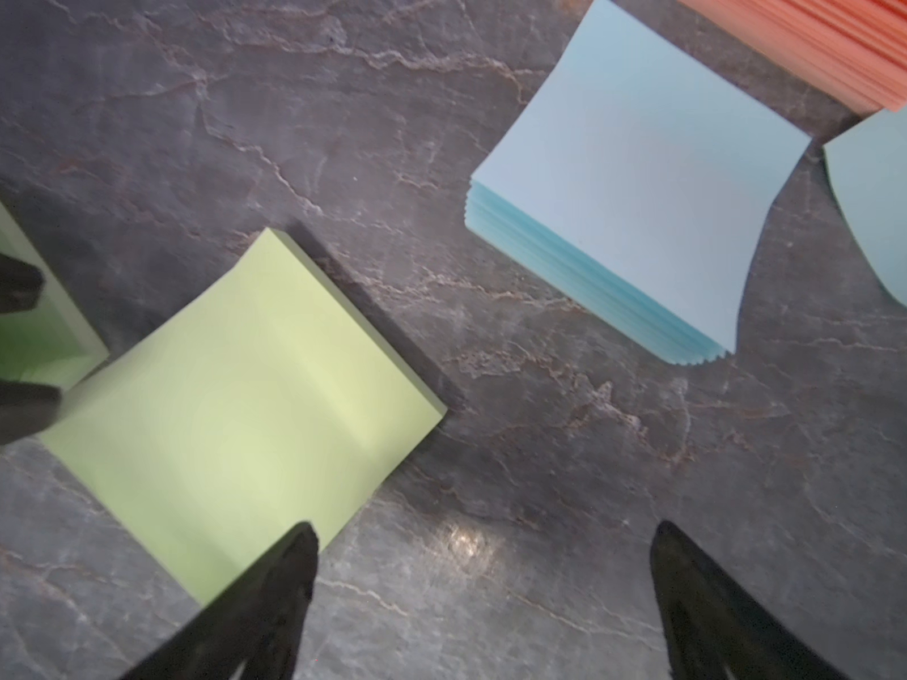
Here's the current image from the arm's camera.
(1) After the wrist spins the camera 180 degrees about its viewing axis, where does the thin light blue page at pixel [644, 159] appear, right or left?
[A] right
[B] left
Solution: B
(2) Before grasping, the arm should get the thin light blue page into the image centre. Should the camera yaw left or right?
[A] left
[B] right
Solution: B
